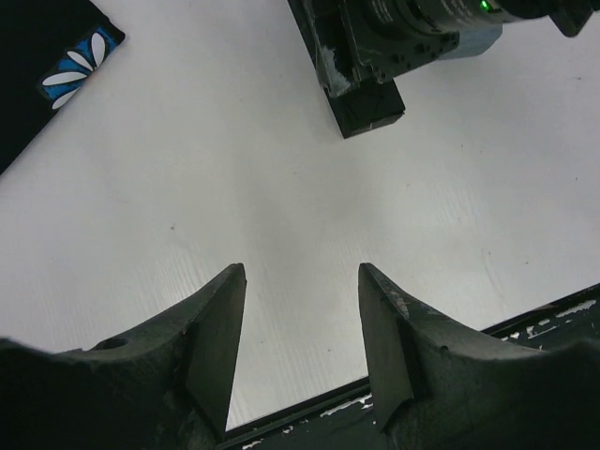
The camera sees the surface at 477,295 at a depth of 34 cm.
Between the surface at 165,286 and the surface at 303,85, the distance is 22 cm.
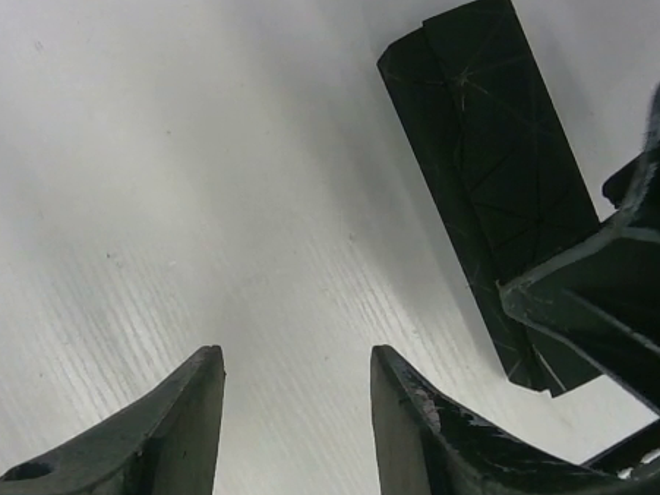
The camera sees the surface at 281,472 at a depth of 25 cm.
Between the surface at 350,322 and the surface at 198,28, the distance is 14 cm.
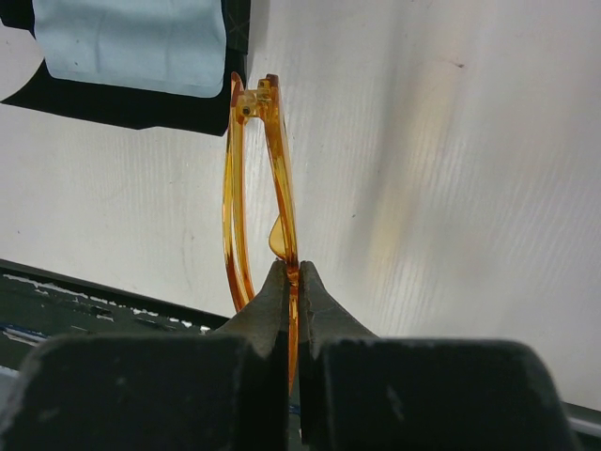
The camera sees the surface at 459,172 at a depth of 23 cm.
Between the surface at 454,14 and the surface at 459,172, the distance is 9 cm.
